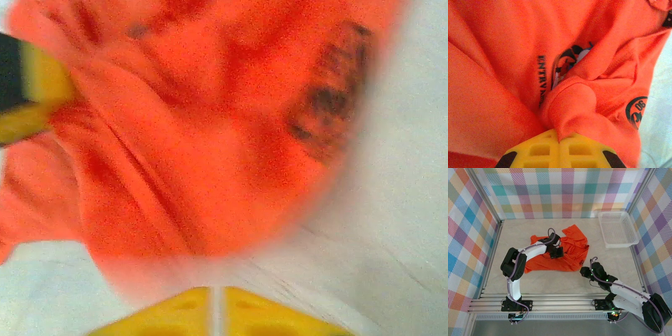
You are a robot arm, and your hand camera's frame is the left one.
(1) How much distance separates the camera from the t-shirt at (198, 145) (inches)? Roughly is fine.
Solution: Estimated at 7 inches.
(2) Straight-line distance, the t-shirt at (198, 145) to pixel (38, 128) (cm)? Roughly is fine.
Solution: Best guess: 11 centimetres.
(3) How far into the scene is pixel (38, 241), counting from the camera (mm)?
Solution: It's 308 millimetres away.
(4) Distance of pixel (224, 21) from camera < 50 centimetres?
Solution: yep
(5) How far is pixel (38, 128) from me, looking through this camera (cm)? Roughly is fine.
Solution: Roughly 21 centimetres from the viewpoint.
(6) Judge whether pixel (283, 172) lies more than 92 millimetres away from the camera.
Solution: yep
